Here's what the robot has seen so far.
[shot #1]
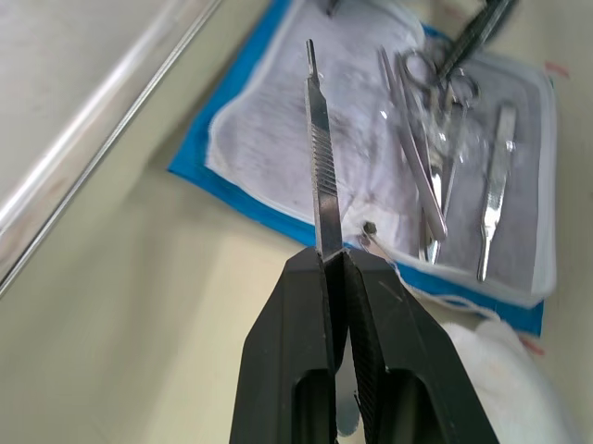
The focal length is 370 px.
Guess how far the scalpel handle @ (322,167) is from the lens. 0.112 m
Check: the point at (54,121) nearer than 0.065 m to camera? No
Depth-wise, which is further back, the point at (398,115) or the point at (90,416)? The point at (398,115)
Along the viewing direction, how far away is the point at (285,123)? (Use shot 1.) 0.172 m
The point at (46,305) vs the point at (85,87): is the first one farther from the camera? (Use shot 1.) No
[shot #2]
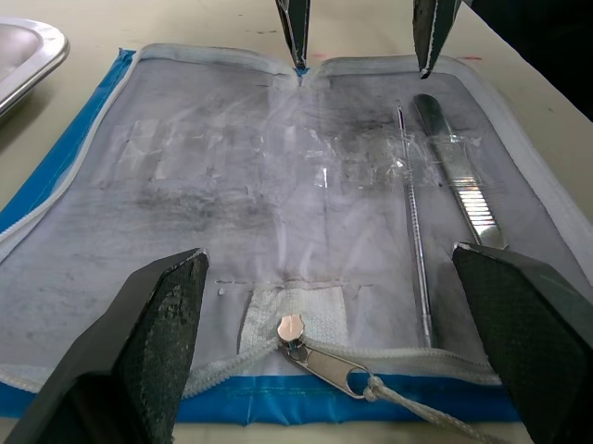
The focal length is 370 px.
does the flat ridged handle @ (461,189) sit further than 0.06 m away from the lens Yes
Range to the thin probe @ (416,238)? 0.109 m
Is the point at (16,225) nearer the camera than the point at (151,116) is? Yes
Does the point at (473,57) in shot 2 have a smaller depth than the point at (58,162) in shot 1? No
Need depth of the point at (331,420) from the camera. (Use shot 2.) 0.078 m
